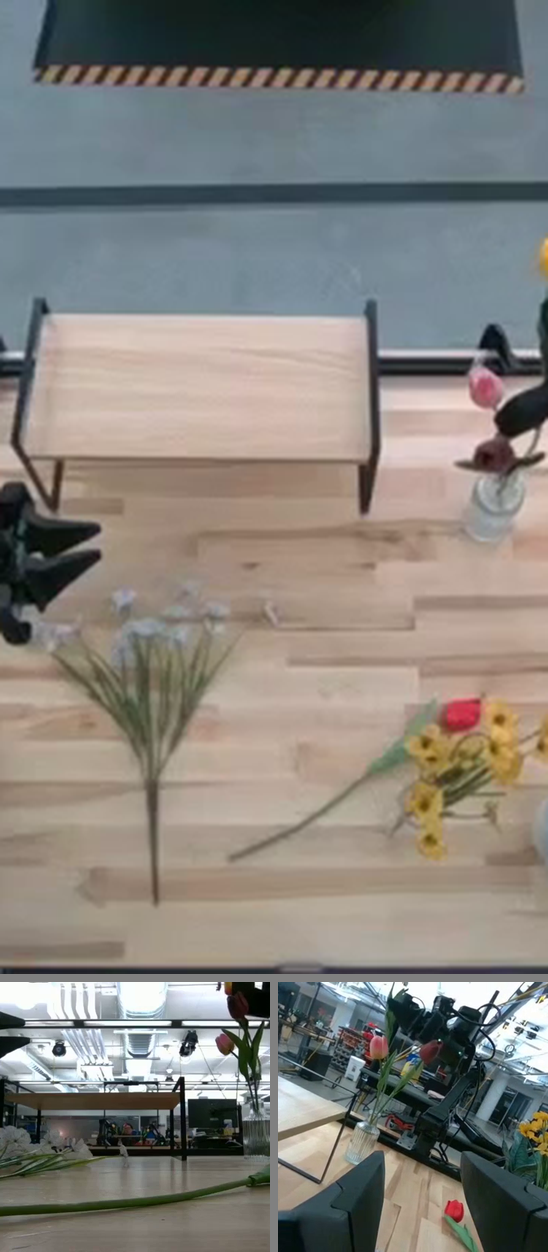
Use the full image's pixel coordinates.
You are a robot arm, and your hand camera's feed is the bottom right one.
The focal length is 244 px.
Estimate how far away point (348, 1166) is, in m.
0.540
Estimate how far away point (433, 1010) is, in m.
0.483
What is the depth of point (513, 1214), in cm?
6.5
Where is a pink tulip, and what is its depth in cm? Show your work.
Location: (378, 1046)
Opposite edges: (378, 1036), (378, 1059)
Apparent span = 1059 - 1036 = 23 px
True span ≈ 5.4 cm
Distance from the camera = focal length × true span / apparent span = 244 × 5.4 / 23 = 57.3 cm
